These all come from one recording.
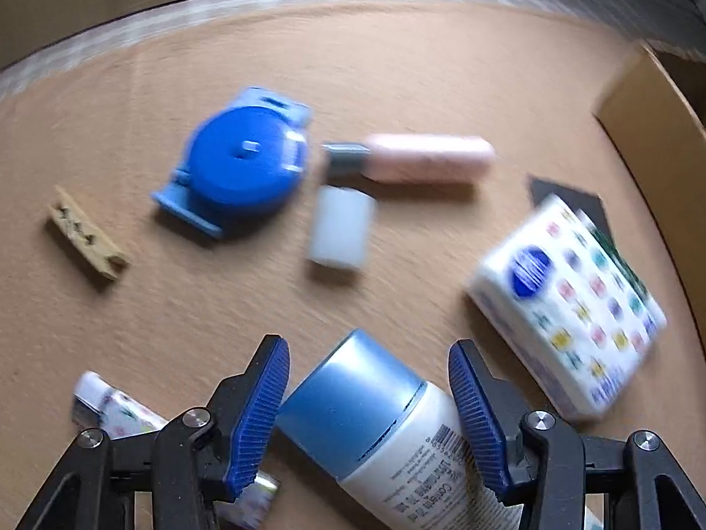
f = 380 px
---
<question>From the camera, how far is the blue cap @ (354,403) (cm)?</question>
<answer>10.5</answer>
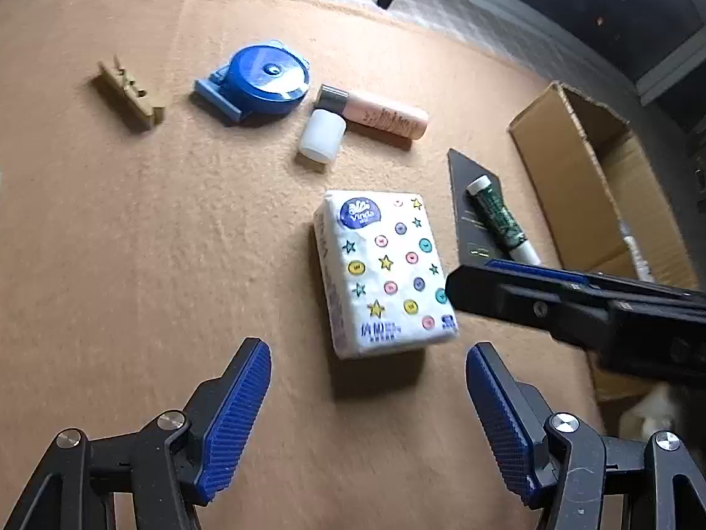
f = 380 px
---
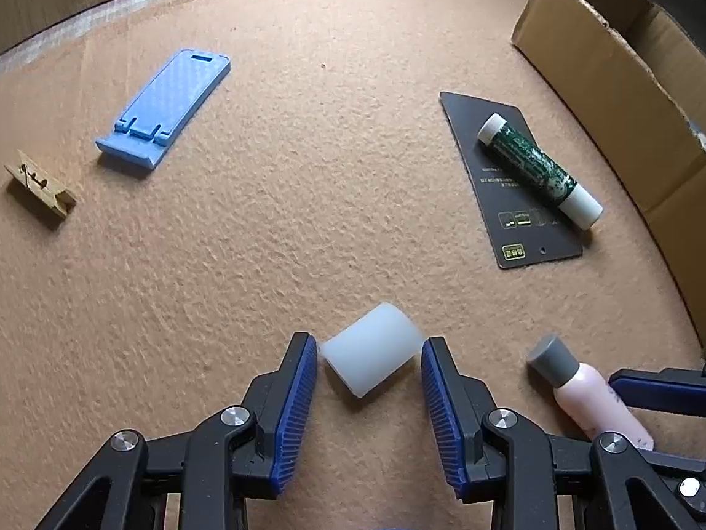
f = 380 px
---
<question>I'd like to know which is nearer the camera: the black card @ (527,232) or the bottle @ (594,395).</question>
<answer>bottle</answer>
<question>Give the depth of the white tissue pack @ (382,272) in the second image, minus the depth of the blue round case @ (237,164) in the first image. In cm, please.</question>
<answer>2.6</answer>
